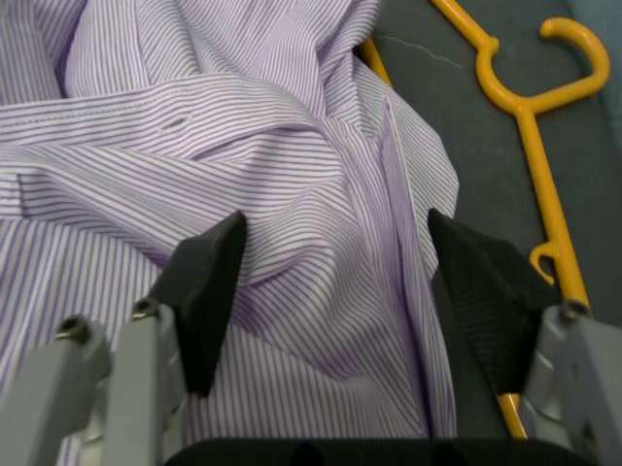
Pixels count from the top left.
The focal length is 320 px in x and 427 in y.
camera range to pixel (162,245) (millimetres) = 142
point-to-point distance pixel (196,120)–the shirt located at (244,184) (millimetres) = 35
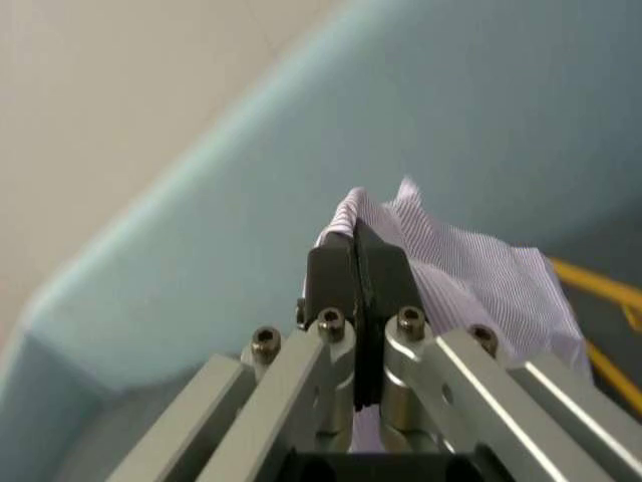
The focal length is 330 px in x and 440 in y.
camera range to pixel (438,208) (millimetres) = 534
point-to-point distance pixel (438,208)–pixel (444,211) (millimetres) = 10
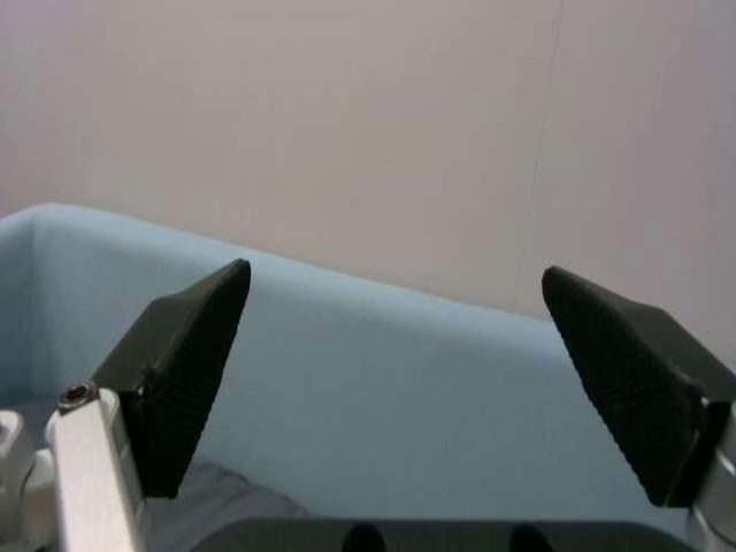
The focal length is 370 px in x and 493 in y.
camera range to pixel (458,205) (millimetres) = 496
point-to-point distance pixel (691,211)–pixel (458,205) (millimetres) = 271
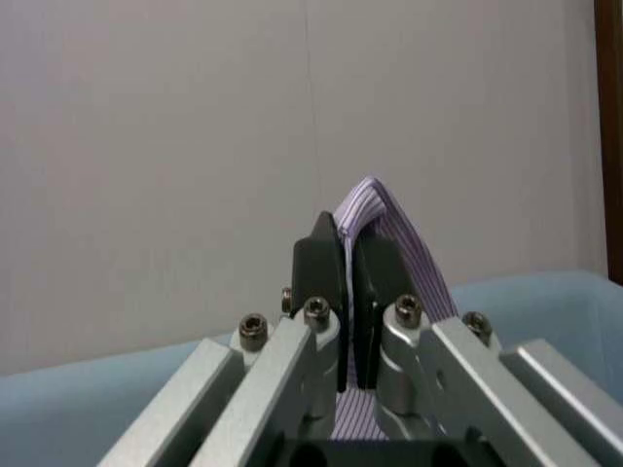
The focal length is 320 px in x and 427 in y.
camera range to pixel (19,248) (millimetres) = 665
point-to-point distance pixel (19,248)–pixel (182,59) (millimetres) = 464
